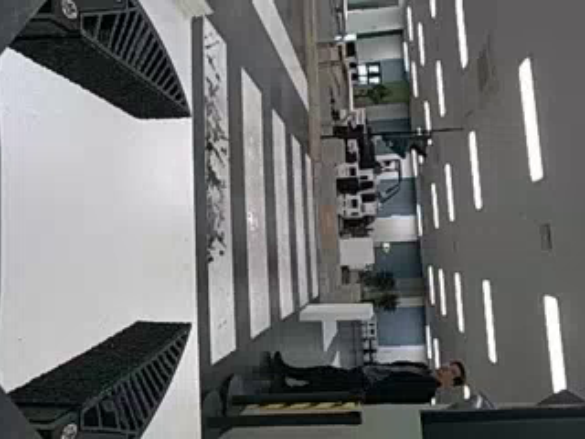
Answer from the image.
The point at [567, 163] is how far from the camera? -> 316 centimetres
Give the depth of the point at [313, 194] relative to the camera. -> 666 centimetres
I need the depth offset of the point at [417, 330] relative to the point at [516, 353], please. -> 623 centimetres
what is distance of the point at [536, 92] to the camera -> 368 centimetres
